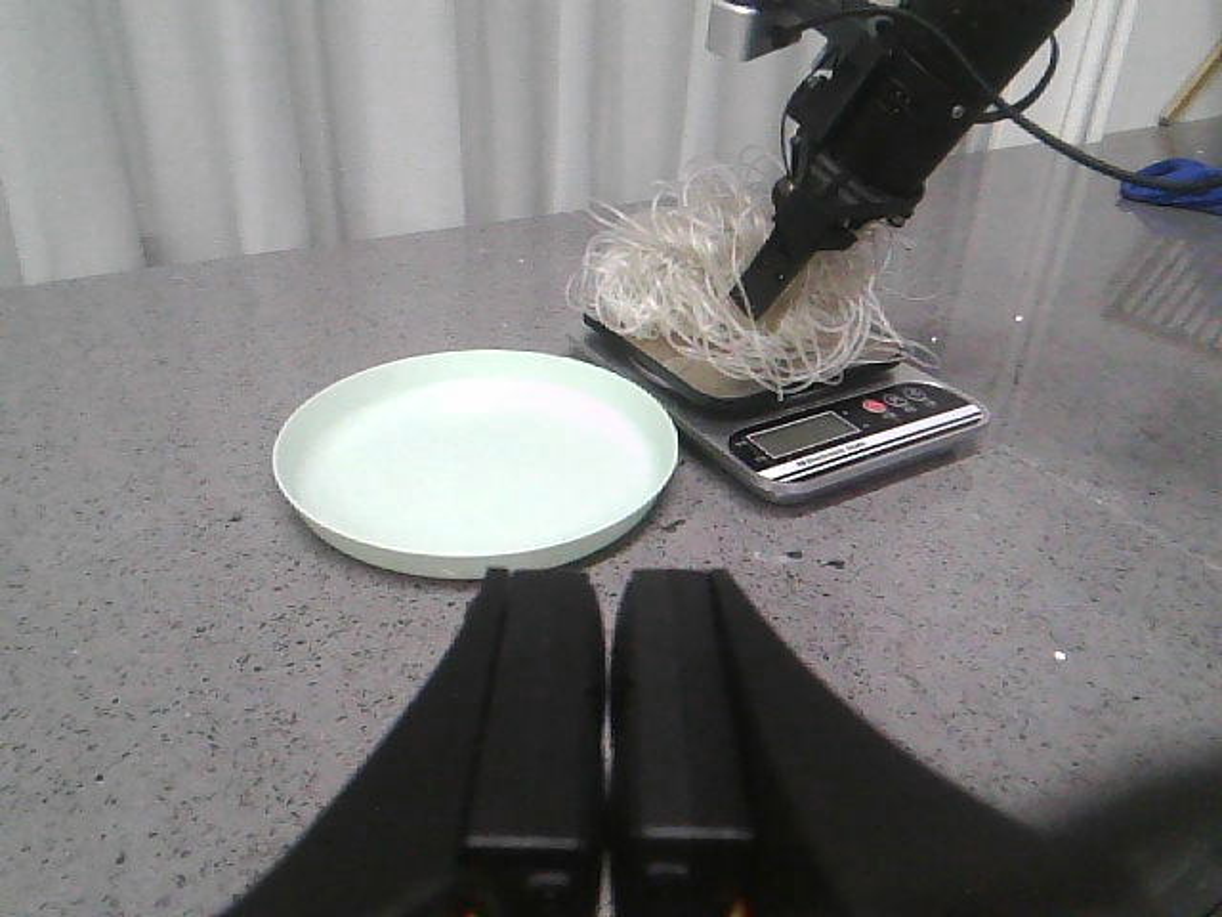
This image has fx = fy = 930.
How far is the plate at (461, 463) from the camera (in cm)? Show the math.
Real span ≈ 17.9 cm
Opposite edges: (273, 464), (674, 464)
Apparent span = 674 - 273 = 401 px
Distance from the camera = focal length * real span / apparent span = 930 * 17.9 / 401 = 41.5 cm
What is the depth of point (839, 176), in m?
0.406
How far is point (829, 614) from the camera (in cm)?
36.5
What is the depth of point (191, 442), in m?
0.466
